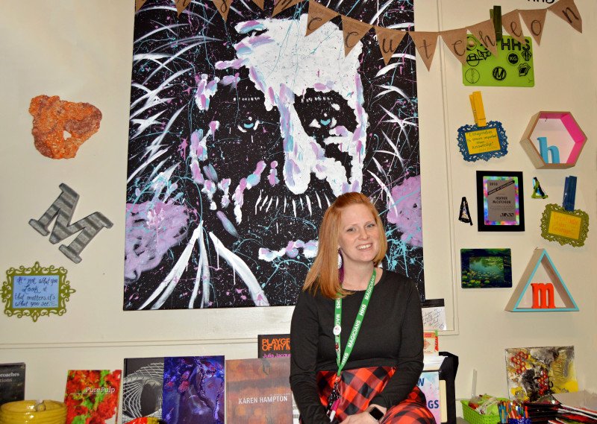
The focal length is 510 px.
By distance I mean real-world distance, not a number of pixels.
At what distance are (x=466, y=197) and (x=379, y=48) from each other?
87 centimetres

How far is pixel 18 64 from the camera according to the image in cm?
243

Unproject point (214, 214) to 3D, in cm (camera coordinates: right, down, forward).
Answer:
(-40, 1, 241)

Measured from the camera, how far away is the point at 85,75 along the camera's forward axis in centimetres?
245

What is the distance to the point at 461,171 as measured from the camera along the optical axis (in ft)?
8.39

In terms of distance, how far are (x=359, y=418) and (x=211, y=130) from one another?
149cm

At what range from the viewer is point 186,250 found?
2.39m

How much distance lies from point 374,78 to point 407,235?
80 centimetres

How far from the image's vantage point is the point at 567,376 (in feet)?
8.19

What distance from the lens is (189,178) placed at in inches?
95.4

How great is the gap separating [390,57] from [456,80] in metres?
0.37

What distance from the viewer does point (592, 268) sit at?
258 centimetres

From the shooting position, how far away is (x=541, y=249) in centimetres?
253

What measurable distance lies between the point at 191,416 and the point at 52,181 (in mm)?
1264

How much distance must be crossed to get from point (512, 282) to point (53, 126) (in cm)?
236

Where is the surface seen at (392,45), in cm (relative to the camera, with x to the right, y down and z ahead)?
(47, -84, 254)

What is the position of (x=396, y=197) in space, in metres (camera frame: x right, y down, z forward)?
(0.48, -0.07, 2.49)

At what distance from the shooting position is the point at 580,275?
257cm
